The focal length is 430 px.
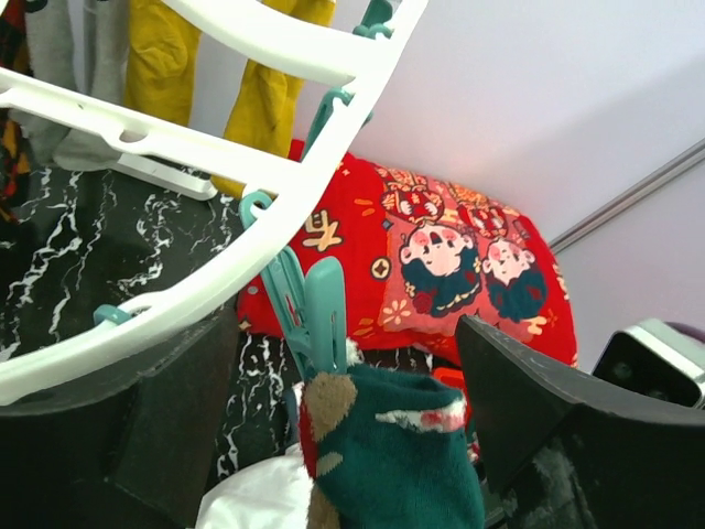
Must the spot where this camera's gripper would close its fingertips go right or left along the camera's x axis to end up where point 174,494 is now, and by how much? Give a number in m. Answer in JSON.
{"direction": "left", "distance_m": 0.038}

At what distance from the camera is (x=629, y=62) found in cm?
67.0

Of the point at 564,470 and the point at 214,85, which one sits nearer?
the point at 564,470

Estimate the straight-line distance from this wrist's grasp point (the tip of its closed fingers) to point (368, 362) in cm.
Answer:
57.3

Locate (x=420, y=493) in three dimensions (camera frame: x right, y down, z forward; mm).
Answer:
(22, 74, 141)

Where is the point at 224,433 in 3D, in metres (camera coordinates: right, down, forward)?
(-0.167, 0.212, 0.549)

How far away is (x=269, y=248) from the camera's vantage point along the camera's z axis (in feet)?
0.428

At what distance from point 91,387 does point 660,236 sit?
105.8cm

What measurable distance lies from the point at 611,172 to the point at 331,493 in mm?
958

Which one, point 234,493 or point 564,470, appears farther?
point 234,493

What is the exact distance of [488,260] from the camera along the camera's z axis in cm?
72.2

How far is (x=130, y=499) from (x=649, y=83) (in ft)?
2.934

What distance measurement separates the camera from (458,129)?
758mm

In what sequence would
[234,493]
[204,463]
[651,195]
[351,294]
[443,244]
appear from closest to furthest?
[204,463] < [234,493] < [351,294] < [443,244] < [651,195]

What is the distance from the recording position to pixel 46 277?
54.1cm

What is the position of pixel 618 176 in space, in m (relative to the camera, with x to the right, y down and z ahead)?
(0.556, -0.193, 0.894)

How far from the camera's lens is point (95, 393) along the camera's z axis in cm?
7.5

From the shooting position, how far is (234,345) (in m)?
0.144

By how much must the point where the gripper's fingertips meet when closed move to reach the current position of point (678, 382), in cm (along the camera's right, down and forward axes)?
(14.1, 3.0, 3.3)

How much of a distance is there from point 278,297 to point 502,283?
0.644 meters

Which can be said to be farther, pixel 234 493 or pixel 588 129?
pixel 588 129

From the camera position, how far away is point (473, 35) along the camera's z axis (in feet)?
2.027

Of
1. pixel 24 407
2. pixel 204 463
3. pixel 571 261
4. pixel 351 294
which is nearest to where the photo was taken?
pixel 24 407

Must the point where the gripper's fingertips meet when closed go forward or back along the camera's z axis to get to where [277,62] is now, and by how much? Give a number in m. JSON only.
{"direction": "forward", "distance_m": 0.044}

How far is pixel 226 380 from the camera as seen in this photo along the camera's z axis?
0.134 m

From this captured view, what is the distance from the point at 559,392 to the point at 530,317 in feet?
2.387

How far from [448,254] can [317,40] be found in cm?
51.9
